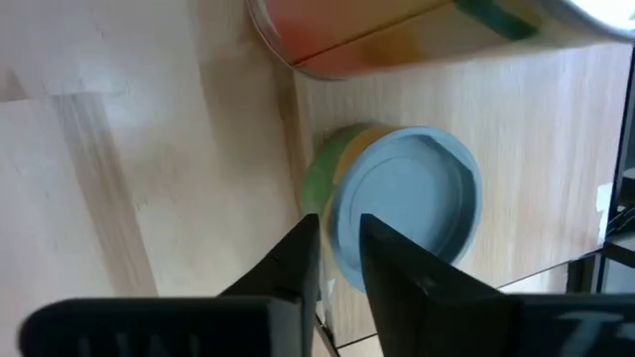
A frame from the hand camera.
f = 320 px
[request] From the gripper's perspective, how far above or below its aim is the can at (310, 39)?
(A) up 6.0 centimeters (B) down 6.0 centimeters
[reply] A
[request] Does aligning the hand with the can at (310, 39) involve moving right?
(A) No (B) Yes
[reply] A
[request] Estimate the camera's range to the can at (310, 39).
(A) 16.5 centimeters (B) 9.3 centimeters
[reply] B
